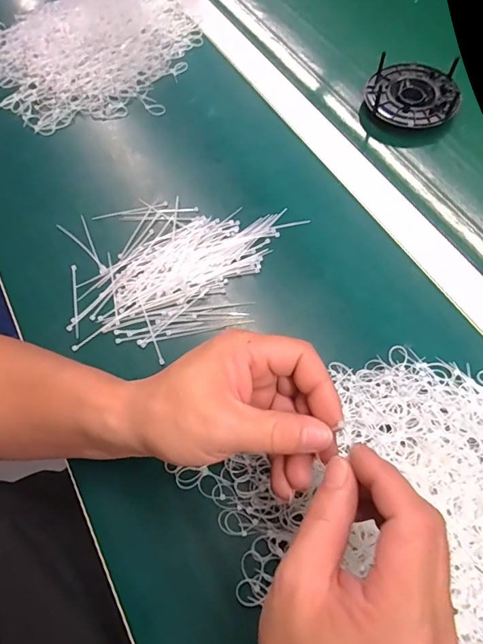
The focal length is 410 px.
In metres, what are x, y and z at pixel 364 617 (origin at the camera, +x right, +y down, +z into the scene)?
(0.049, 0.118, 0.165)

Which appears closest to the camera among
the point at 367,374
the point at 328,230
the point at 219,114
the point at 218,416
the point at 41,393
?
the point at 218,416

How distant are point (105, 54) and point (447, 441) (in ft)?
1.895

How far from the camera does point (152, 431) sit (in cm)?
23.4

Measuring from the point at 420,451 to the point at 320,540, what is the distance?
0.129 metres

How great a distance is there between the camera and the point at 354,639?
0.163 meters

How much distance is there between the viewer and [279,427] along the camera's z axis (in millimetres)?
225

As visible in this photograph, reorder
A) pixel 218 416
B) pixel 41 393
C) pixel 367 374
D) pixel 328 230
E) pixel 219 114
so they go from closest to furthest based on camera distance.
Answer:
pixel 218 416
pixel 41 393
pixel 367 374
pixel 328 230
pixel 219 114

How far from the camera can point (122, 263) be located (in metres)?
0.400

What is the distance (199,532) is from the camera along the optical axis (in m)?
0.300

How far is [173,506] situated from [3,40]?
2.083ft

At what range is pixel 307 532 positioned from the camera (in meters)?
0.198

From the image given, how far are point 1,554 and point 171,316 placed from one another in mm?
208

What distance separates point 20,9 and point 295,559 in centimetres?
76.6

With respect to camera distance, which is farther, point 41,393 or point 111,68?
point 111,68

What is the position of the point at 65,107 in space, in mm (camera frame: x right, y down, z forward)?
(-213, -260, 502)

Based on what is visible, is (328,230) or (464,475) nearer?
(464,475)

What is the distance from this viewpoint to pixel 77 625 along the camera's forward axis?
26.6 centimetres

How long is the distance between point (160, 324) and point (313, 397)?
182 mm

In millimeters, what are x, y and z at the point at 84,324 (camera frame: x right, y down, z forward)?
(-143, 2, 378)

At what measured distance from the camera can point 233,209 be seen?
0.419 m

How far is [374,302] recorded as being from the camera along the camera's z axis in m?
0.367
